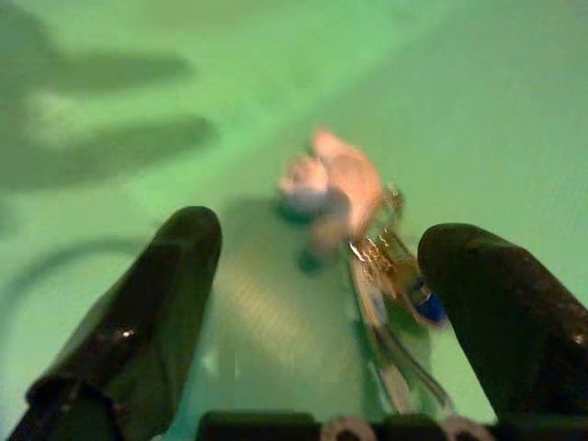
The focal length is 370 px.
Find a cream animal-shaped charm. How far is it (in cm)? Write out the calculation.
Location: (332, 184)
Edge pixels: (290, 167), (363, 222)
Size in pixels = √((363 - 290)² + (222 - 167)²) = 91 px
Actual size ≈ 3.6 cm
Distance from the camera = focal length · actual size / size in pixels = 370 · 3.6 / 91 = 14.6 cm
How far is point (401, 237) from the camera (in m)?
0.143
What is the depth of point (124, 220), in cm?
13.7
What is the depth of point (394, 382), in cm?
12.0
